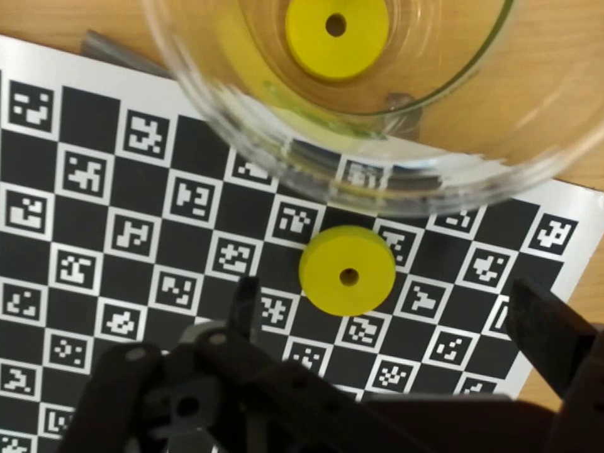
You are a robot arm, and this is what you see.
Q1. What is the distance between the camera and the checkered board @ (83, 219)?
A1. roughly 176 millimetres

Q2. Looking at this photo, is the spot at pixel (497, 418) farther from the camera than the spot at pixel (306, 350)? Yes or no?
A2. no

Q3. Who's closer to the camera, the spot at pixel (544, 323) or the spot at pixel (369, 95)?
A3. the spot at pixel (544, 323)

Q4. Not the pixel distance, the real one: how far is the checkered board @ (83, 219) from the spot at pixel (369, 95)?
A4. roughly 119 millimetres

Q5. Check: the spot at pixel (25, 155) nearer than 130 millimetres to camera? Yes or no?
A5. no

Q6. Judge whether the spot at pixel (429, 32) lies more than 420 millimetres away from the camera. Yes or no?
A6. no

